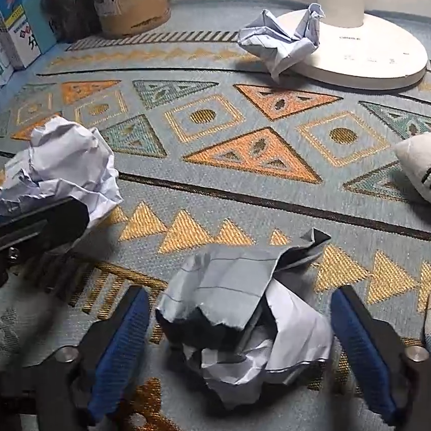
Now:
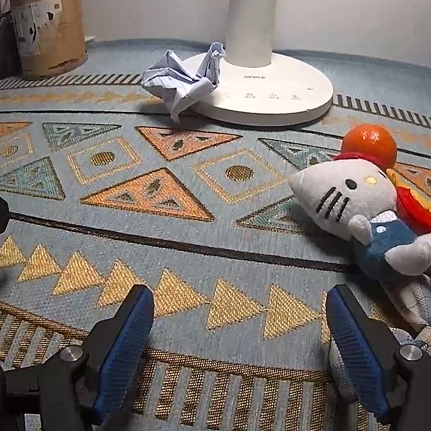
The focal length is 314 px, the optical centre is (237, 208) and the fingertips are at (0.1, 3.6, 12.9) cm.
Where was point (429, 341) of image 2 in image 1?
out of view
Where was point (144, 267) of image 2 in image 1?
[253, 227]
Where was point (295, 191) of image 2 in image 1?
[401, 159]
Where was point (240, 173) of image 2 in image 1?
[344, 135]
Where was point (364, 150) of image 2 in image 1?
out of view
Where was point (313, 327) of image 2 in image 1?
[412, 295]
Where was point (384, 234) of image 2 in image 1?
out of view
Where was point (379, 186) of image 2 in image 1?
out of view
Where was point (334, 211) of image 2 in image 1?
out of view
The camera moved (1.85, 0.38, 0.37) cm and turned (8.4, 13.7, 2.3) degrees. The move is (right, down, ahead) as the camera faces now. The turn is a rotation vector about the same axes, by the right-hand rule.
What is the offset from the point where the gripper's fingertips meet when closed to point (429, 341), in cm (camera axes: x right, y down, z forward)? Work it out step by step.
Match in image 1: out of view, so can't triangulate
Depth by eye ≈ 11.2 cm
Right of the camera ≈ 8.6 cm
Down from the camera ≈ 6.0 cm
Offset = (right, down, depth) − fingertips = (8.6, 6.0, 11.2) − (0.1, 3.6, 12.9) = (8.5, 2.4, -1.7) cm
Between the fingers? no
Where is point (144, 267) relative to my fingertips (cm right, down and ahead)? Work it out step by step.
Match in image 1: (253, 227)
Lens distortion: too large to triangulate
Depth by eye ≈ 15.3 cm
Right of the camera ≈ -4.8 cm
Down from the camera ≈ 3.0 cm
Offset = (right, down, depth) − fingertips = (-4.8, 3.0, 15.3) − (0.1, 3.6, 12.9) = (-4.9, -0.6, 2.4) cm
Between the fingers? no
